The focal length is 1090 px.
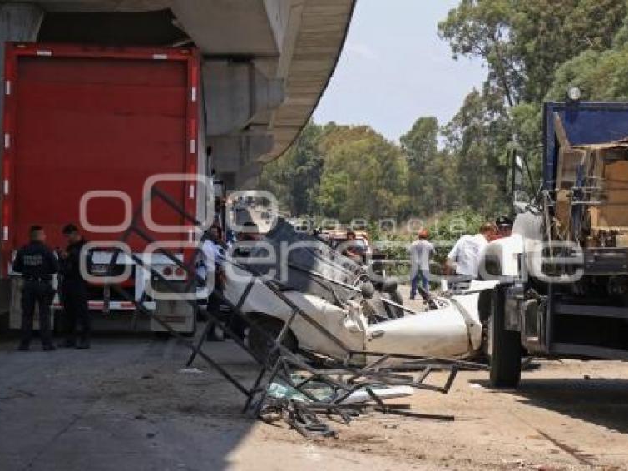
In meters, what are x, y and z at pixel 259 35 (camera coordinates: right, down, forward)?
(-1.09, -4.02, 21.89)

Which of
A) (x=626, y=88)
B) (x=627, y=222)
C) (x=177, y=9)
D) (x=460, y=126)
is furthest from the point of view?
(x=460, y=126)

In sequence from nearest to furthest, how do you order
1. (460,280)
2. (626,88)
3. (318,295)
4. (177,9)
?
(318,295), (460,280), (177,9), (626,88)

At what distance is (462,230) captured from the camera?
39029 millimetres

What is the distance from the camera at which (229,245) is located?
16500mm

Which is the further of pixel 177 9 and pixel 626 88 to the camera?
pixel 626 88

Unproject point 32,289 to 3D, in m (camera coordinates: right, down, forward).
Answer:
(-3.56, 0.68, 13.77)

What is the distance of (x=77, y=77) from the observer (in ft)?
48.8

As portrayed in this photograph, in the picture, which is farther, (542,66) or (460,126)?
(460,126)

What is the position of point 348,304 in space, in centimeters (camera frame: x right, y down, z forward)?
(38, 76, 1204)

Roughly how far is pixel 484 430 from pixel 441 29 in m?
57.0

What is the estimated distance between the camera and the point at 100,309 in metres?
15.0

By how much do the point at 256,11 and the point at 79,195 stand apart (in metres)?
6.33

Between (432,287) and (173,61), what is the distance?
15669 mm

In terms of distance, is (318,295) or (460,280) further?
(460,280)

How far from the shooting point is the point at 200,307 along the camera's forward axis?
29.9 ft

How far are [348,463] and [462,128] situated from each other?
208ft

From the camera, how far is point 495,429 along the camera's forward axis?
28.6 ft

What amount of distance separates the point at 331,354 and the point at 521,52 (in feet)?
152

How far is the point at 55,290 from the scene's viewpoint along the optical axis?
14134 millimetres

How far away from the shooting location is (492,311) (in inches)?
445

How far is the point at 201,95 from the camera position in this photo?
53.3 feet

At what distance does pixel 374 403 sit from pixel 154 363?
3.98 metres
